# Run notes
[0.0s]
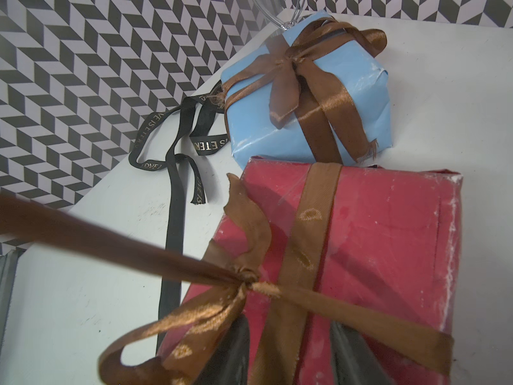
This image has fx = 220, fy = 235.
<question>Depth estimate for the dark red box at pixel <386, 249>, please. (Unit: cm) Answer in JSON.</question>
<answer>{"estimate_cm": 9.9}</answer>
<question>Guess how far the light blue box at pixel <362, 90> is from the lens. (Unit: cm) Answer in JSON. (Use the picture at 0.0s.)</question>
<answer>{"estimate_cm": 15.7}</answer>
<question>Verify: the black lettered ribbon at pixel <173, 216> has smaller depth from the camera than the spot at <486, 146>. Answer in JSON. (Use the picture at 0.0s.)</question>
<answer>{"estimate": false}</answer>
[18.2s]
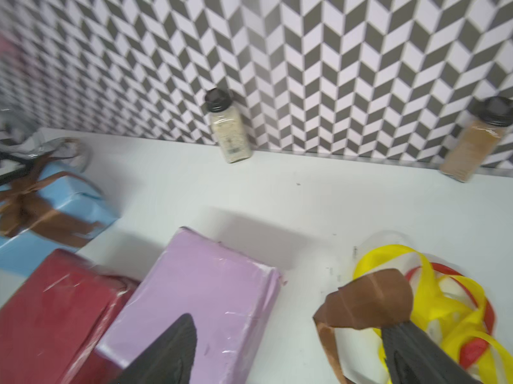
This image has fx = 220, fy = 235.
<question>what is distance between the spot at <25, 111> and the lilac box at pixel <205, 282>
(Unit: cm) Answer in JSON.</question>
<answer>{"estimate_cm": 71.5}</answer>
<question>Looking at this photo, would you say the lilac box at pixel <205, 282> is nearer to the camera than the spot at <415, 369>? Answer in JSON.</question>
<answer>{"estimate": false}</answer>
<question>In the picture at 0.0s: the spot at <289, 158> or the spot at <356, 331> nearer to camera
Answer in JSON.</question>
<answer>{"estimate": "spot at <356, 331>"}</answer>
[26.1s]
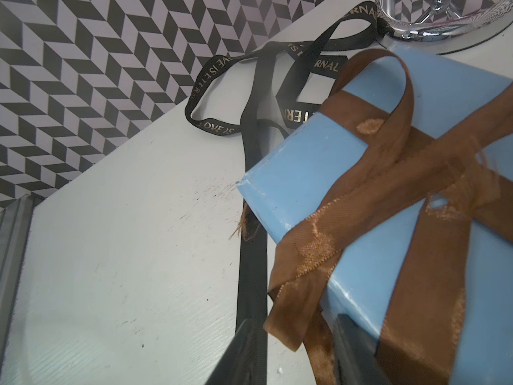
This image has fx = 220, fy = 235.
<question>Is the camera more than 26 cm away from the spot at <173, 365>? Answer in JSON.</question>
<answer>{"estimate": false}</answer>
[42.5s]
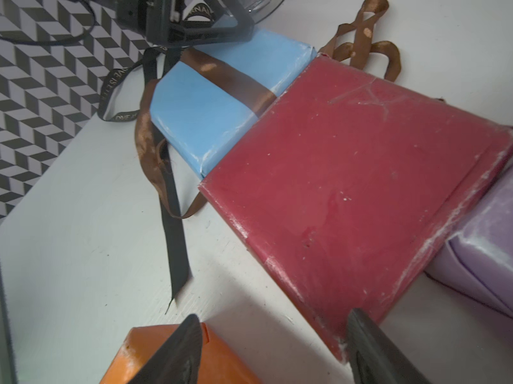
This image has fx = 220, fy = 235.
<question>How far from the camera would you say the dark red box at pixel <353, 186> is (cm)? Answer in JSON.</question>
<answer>{"estimate_cm": 12.3}</answer>
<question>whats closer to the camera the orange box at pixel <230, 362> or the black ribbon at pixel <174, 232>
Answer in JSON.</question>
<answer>{"estimate": "orange box"}</answer>
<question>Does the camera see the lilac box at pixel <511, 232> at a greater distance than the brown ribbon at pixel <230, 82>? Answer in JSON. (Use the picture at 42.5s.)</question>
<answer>{"estimate": false}</answer>
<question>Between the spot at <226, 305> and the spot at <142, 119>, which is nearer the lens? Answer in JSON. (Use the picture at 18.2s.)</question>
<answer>{"estimate": "spot at <226, 305>"}</answer>
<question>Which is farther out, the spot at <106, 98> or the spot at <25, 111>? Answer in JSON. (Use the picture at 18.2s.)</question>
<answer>{"estimate": "spot at <25, 111>"}</answer>
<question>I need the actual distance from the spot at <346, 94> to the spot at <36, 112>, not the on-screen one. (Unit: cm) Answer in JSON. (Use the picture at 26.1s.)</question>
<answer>{"estimate_cm": 40.9}</answer>
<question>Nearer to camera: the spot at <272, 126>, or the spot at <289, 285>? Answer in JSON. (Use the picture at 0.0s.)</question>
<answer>{"estimate": "spot at <289, 285>"}</answer>
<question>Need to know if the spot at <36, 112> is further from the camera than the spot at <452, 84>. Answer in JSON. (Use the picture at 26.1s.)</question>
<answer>{"estimate": true}</answer>
